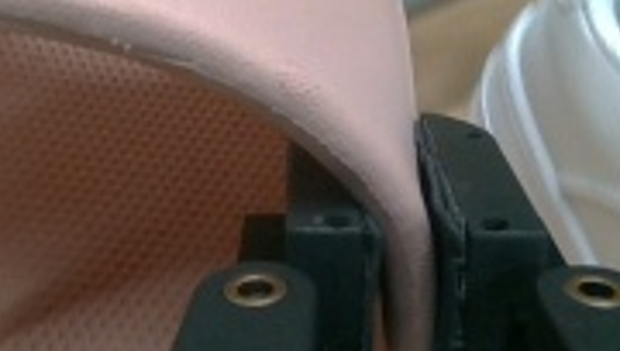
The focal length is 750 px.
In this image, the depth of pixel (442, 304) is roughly 3.4 inches.
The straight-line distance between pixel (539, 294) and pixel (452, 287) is 0.5 inches.
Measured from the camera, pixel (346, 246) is 3.2 inches away.
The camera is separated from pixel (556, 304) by 2.8 inches.
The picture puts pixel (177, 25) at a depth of 3.0 inches.
